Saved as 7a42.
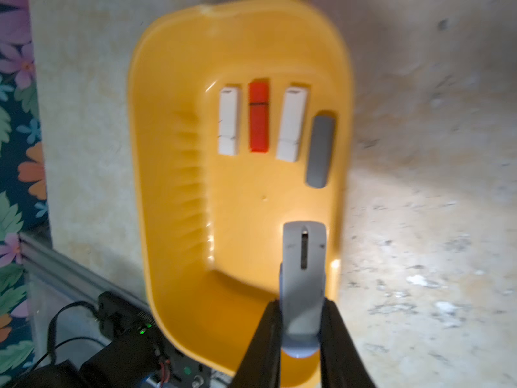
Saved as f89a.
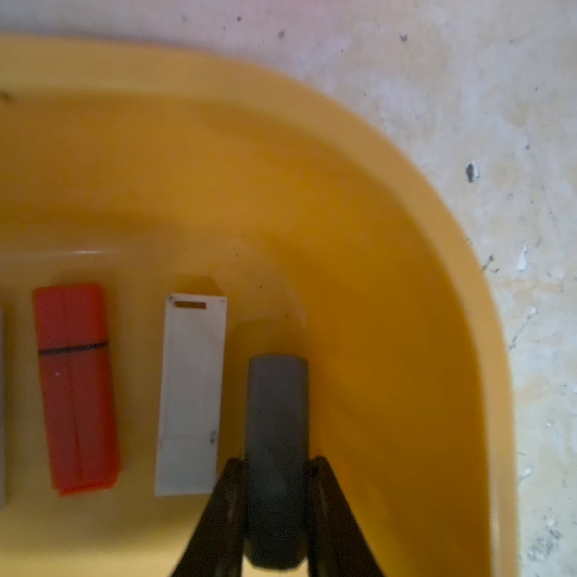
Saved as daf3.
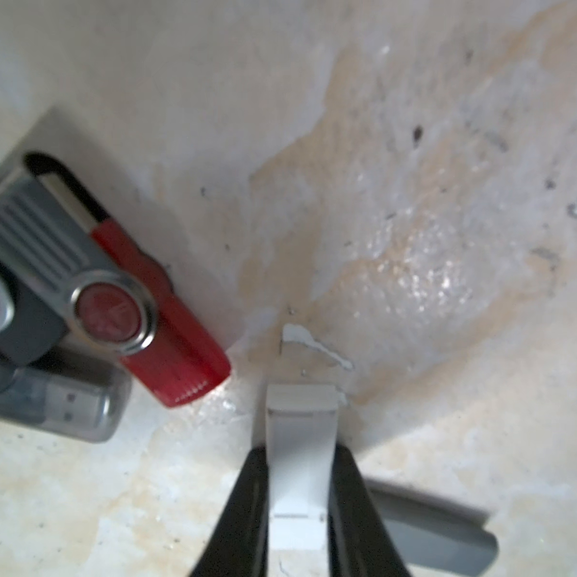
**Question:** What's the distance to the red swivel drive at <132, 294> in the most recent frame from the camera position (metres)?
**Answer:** Depth: 0.064 m.

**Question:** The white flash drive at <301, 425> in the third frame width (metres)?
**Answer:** My estimate is 0.017 m.

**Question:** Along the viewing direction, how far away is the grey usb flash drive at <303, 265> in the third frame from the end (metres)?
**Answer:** The camera is 0.083 m from the grey usb flash drive at <303, 265> in the third frame from the end.

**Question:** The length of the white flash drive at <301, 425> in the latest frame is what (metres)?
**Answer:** Around 0.046 m, longest side.

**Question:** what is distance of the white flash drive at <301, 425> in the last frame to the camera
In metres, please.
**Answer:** Looks like 0.079 m.

